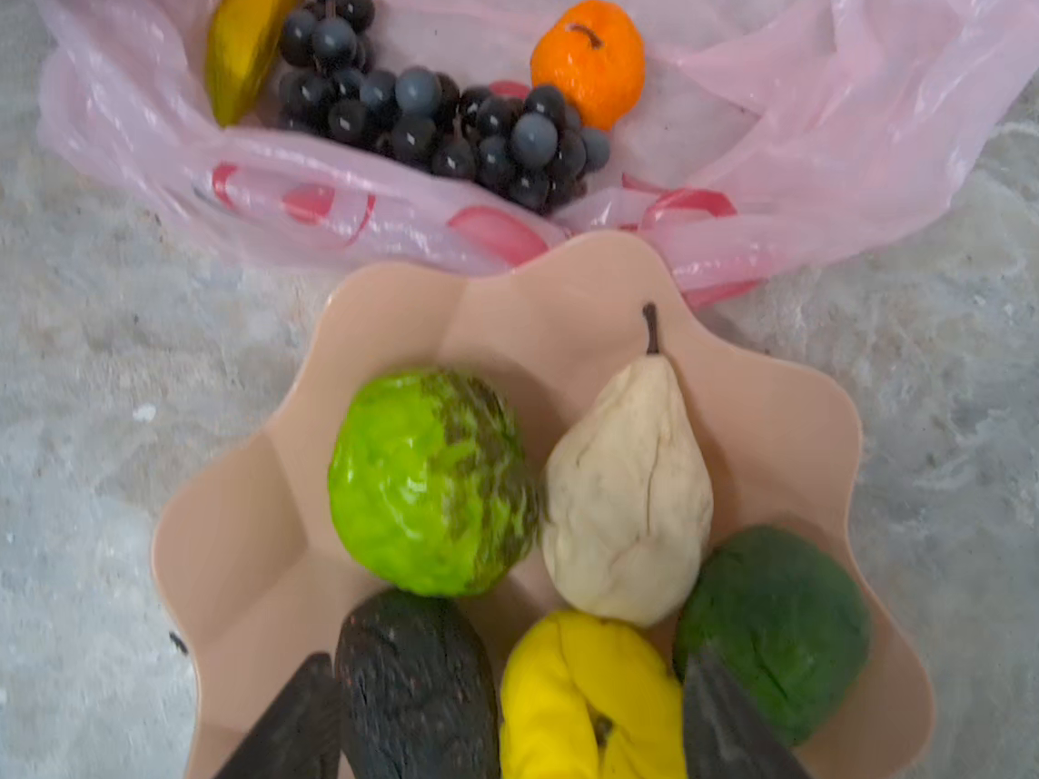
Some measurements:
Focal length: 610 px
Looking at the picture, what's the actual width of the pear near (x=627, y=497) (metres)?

around 0.057 metres

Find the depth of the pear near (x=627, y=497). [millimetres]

around 209 millimetres

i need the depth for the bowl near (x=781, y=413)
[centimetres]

around 23.2 centimetres

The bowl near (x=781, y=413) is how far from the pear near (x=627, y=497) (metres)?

around 0.072 metres

